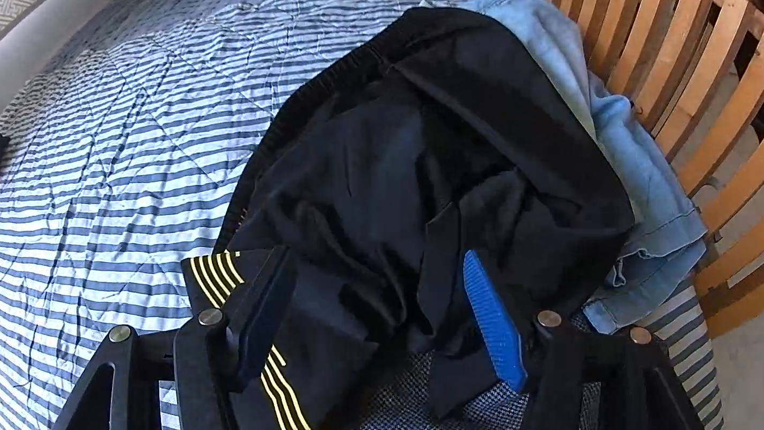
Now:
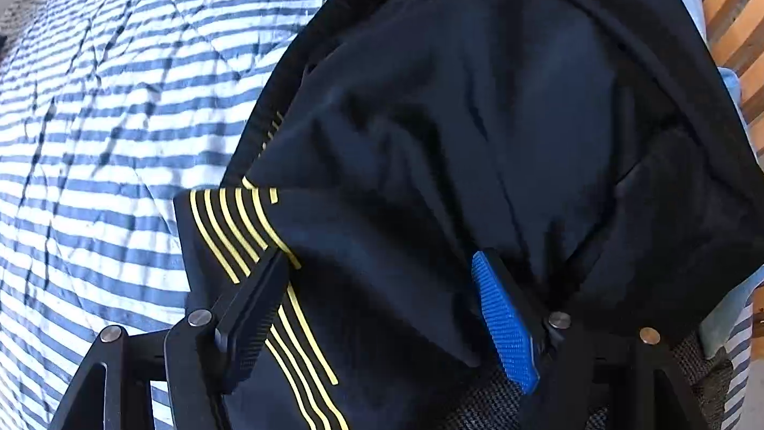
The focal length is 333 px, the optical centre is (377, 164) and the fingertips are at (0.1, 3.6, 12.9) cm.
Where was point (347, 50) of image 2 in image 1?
[282, 161]
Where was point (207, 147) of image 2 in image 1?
[199, 235]
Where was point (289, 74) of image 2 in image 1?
[248, 182]
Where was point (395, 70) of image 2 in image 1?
[310, 174]
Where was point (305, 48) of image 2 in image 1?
[258, 164]
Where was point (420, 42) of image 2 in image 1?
[324, 153]
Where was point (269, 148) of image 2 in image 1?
[239, 232]
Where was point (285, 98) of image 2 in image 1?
[246, 199]
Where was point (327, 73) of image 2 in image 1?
[270, 179]
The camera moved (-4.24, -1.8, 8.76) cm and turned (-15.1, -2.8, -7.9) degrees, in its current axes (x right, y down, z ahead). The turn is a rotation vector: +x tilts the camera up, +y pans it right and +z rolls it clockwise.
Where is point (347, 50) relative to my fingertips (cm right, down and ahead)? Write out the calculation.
In image 1: (282, 161)
Lens distortion: too large to triangulate
Depth by eye ≈ 15.0 cm
Right of the camera ≈ -1.4 cm
Down from the camera ≈ -5.4 cm
From the fingertips = (right, down, depth) − fingertips = (-1.4, -5.4, 15.0) − (0.1, 3.6, 12.9) = (-1.5, -9.0, 2.1) cm
Is that point where the fingertips would close? no
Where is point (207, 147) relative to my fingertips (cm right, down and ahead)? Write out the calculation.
In image 1: (199, 235)
Lens distortion: too large to triangulate
Depth by eye ≈ 18.3 cm
Right of the camera ≈ -10.3 cm
Down from the camera ≈ -1.0 cm
From the fingertips = (right, down, depth) − fingertips = (-10.3, -1.0, 18.3) − (0.1, 3.6, 12.9) = (-10.4, -4.6, 5.4) cm
Is that point where the fingertips would close? no
